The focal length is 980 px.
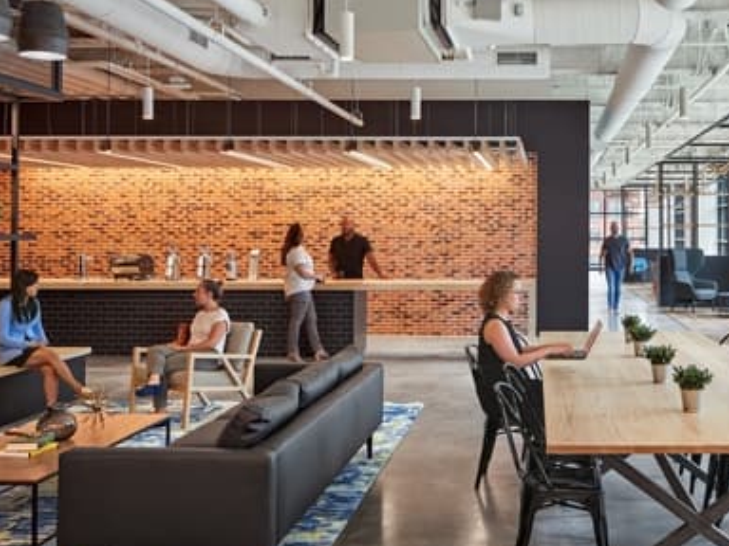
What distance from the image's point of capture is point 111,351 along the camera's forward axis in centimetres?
1258

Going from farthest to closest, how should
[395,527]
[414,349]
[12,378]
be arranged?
[414,349]
[12,378]
[395,527]

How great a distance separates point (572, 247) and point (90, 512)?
35.0 feet

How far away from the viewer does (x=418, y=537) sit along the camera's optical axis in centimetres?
493

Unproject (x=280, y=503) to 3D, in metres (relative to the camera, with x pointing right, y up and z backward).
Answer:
(-0.35, -0.97, -4.16)

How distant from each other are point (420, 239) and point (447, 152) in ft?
7.93

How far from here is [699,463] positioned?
6.12 m

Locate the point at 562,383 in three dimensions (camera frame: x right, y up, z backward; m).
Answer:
(0.99, -0.55, -4.85)

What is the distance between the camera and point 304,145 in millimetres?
12734

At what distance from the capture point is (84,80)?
44.8 ft

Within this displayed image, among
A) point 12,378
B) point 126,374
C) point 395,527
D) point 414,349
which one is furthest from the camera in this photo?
point 414,349

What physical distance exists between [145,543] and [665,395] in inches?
94.6

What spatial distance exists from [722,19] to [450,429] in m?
5.62

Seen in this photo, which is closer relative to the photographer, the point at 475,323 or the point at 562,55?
the point at 562,55

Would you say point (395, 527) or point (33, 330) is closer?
point (395, 527)

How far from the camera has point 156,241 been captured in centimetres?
1532

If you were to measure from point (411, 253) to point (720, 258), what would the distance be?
924 cm

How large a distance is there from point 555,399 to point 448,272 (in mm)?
10479

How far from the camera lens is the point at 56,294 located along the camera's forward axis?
12522 mm

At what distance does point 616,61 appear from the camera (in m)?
12.6

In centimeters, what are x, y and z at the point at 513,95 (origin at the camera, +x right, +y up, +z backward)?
(209, 248, -1362)

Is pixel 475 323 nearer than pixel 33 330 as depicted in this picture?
No

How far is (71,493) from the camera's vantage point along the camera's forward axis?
410cm
